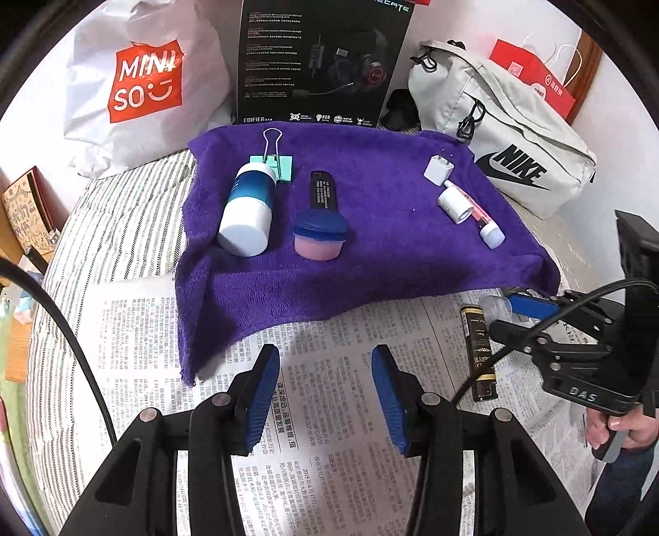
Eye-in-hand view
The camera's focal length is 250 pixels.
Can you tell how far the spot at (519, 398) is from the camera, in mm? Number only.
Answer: 150
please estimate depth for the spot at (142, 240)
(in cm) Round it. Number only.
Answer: 18
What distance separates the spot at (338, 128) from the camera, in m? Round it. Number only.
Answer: 0.25
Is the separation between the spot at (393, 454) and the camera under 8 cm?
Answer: no
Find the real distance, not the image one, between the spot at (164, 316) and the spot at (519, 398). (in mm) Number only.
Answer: 282
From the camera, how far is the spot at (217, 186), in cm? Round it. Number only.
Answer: 18
